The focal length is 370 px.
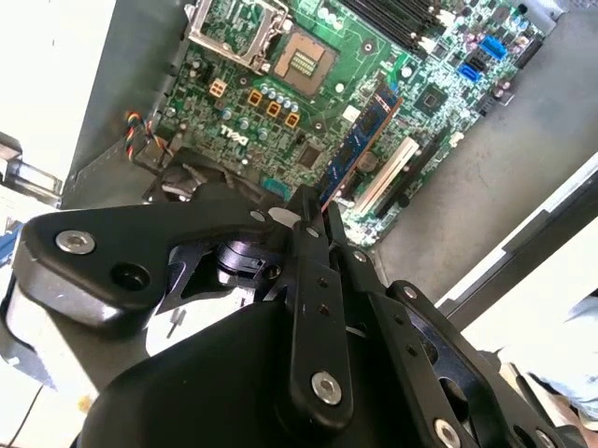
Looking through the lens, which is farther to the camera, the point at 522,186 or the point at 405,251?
the point at 405,251

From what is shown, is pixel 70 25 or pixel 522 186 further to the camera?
pixel 522 186

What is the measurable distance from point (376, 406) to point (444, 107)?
0.309m

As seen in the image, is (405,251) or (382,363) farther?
(405,251)

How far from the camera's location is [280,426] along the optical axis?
61 millimetres

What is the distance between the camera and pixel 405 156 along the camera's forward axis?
334 millimetres

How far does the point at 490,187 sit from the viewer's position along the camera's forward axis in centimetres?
28.4

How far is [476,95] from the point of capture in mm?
317

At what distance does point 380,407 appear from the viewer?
0.071m

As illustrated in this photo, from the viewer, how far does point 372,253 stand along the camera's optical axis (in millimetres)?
395

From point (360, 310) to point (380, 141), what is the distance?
26.8cm

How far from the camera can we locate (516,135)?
0.282 metres

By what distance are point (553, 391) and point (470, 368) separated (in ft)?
4.122

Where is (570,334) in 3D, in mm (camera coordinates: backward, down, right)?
(-857, 261, 638)

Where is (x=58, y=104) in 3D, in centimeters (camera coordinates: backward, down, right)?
(-18.1, -5.9, -11.9)

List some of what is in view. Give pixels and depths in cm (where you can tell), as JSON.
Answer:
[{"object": "motherboard", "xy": [281, 84], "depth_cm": 31.2}, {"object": "ram", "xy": [360, 140]}]

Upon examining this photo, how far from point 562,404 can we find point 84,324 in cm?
133.2

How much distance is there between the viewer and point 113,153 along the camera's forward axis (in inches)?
10.28
